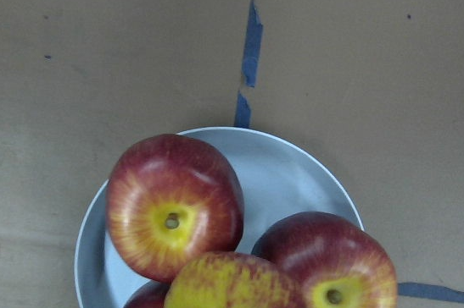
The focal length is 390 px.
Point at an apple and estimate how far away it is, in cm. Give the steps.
Position in the image: (175, 196)
Endpoints: (109, 234), (234, 171)
Span in pixels = sqrt((234 - 109)**2 + (234 - 171)**2) = 140 px
Real span ~ 6.9 cm
Distance = focal length * real span / span in pixels = 390 * 6.9 / 140 = 19.2 cm
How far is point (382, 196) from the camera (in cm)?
25.5
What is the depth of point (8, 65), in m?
0.247
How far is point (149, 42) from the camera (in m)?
0.245
